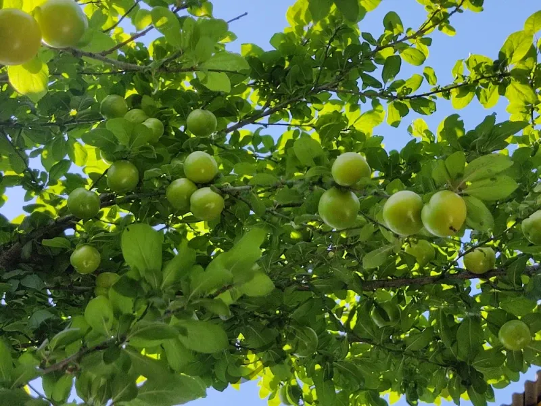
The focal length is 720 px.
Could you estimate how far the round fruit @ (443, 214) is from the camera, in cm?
47.1
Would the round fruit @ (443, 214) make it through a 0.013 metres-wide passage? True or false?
false
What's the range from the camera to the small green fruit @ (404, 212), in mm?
495
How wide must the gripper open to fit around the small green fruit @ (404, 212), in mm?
31
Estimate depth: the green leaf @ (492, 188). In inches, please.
19.3
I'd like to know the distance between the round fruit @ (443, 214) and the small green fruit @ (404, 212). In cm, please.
3.2
